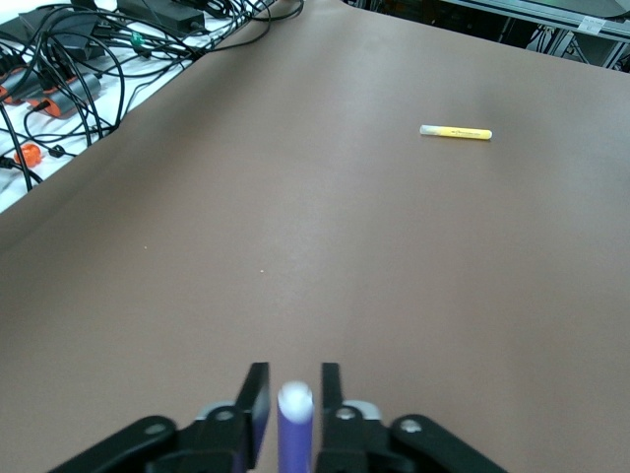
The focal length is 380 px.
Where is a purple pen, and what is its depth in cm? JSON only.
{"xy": [293, 396], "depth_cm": 14.0}
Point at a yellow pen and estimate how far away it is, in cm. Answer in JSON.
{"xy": [471, 133], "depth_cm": 67.8}
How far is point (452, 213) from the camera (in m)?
0.533
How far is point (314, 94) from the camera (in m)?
0.726
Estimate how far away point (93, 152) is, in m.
0.528
